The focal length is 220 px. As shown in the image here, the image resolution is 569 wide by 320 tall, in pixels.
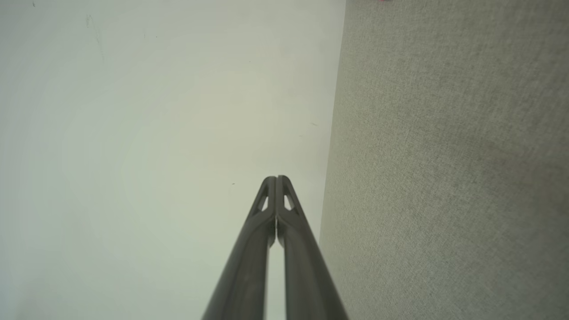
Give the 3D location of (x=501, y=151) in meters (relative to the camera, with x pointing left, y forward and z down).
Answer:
(-0.121, 0.115, -0.013)

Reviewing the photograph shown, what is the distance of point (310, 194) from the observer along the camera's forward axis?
68.2cm

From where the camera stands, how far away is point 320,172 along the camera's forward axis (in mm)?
651

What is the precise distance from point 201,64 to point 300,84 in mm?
239

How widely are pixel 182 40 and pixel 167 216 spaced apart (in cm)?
46.8

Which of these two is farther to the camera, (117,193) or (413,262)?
(117,193)

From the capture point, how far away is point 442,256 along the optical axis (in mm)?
157

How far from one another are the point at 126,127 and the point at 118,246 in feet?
1.24

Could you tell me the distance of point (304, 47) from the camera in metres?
0.50

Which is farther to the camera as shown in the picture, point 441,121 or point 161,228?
point 161,228

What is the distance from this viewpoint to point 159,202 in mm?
618

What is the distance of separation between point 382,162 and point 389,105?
0.06 meters

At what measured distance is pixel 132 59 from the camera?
486 mm

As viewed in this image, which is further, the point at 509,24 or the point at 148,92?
the point at 148,92

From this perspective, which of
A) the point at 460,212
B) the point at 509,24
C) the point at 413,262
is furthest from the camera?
the point at 413,262

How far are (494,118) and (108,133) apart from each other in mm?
700

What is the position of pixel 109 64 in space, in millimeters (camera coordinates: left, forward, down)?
(396, 483, -255)

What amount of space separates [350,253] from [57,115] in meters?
0.72

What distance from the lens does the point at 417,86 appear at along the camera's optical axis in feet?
0.56

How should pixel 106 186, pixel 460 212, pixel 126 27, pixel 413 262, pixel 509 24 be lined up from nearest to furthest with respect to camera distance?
pixel 509 24 → pixel 460 212 → pixel 413 262 → pixel 126 27 → pixel 106 186

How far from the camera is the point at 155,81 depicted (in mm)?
513

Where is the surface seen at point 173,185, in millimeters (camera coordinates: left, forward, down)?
(303, 598, 27)

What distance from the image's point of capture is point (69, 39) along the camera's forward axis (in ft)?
1.48
